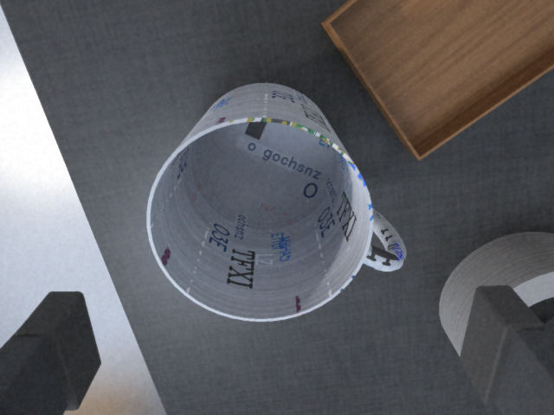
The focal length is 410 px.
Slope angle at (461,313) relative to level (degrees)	90°
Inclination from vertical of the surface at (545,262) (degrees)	0°
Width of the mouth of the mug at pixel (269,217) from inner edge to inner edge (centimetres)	8.7 cm
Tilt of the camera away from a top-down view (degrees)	23°
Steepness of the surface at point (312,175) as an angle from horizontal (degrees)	0°
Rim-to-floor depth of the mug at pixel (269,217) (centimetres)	10.4 cm
